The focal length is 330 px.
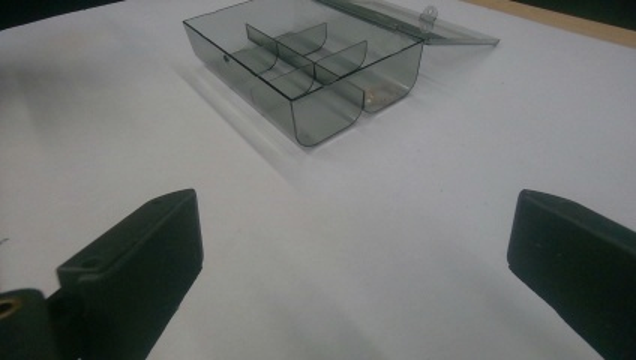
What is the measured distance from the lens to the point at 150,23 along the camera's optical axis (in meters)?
0.429

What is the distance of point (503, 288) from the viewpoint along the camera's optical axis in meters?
0.158

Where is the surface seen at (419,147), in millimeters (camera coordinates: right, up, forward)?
(72, 23, 232)

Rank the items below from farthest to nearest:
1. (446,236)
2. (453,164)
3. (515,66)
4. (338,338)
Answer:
1. (515,66)
2. (453,164)
3. (446,236)
4. (338,338)

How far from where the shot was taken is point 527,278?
0.086 m

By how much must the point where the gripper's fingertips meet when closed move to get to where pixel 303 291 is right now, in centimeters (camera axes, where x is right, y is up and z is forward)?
(-1.6, -4.9, 5.0)

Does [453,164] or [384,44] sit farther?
[384,44]

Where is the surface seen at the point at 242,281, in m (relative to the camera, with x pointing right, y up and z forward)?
(-0.039, -0.052, 0.168)

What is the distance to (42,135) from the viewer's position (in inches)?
10.45

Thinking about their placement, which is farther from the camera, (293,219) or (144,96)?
(144,96)

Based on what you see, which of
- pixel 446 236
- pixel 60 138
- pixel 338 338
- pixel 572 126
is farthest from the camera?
pixel 60 138

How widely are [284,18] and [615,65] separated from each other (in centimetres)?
32.1

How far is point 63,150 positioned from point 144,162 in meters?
0.074

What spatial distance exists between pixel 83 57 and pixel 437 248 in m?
0.418

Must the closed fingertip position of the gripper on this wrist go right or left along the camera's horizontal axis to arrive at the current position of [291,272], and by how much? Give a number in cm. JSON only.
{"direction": "left", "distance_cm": 2.2}

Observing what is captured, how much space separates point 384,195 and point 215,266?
10.7 cm

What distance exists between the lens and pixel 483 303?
15.4 cm

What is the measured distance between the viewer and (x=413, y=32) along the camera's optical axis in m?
0.257

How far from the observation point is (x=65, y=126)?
27.3 cm

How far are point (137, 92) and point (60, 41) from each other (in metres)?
0.196

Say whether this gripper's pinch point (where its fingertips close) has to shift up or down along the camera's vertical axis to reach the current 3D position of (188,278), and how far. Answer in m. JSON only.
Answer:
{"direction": "down", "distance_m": 0.018}

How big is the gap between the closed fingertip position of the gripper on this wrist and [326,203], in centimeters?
9.0

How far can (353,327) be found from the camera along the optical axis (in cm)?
14.9

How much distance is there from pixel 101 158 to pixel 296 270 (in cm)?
17.8

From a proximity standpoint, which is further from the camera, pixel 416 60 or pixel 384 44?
pixel 384 44

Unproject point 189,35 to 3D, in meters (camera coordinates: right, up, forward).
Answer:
(-0.121, 0.136, 0.306)

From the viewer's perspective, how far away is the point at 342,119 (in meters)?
0.237
